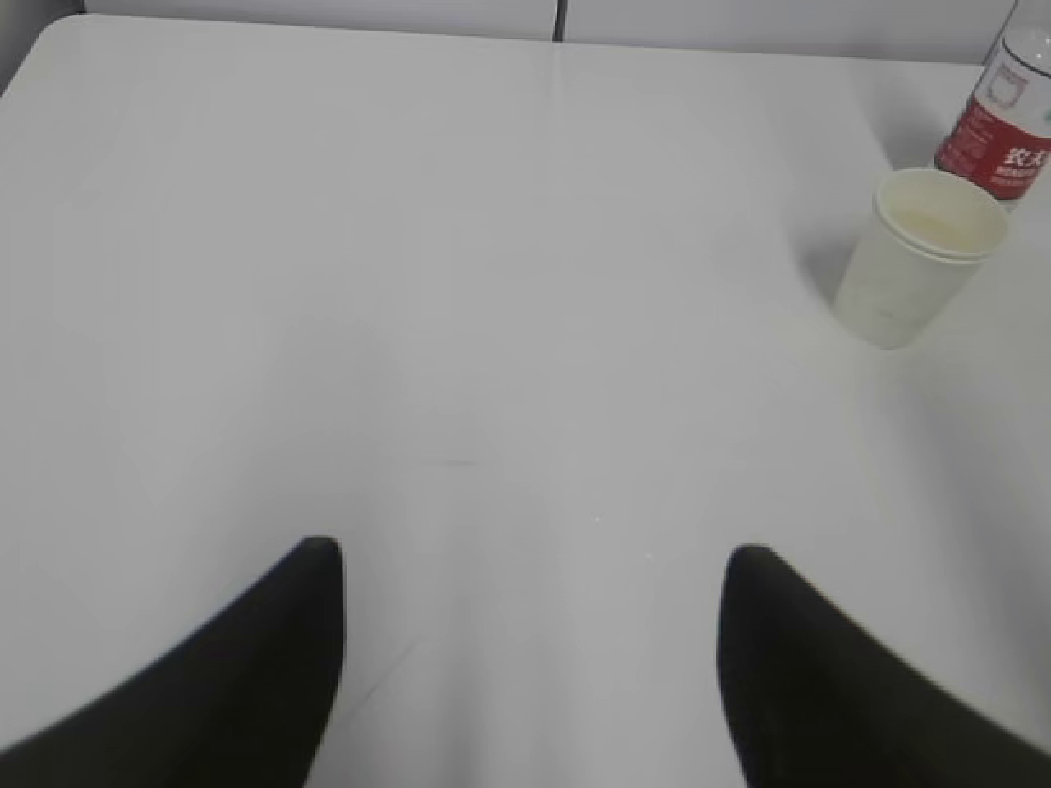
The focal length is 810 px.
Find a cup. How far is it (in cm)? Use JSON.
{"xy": [936, 222], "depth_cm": 43.8}
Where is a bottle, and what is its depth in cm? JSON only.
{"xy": [997, 146], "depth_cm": 50.3}
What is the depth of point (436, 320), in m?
0.448
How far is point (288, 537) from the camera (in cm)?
35.5
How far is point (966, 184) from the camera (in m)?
0.429
